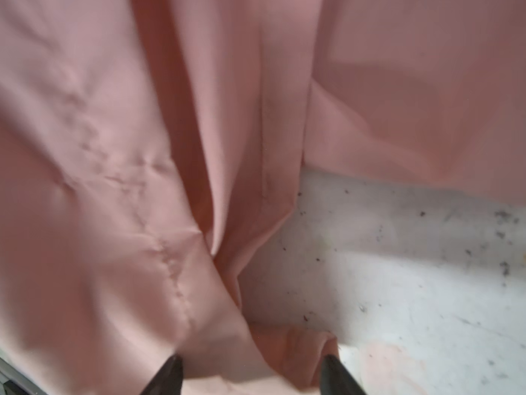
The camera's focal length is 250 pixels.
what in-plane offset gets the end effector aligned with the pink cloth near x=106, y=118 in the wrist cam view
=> left: 3.1 centimeters, up: 8.2 centimeters
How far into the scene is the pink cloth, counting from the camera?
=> 5.6 centimeters
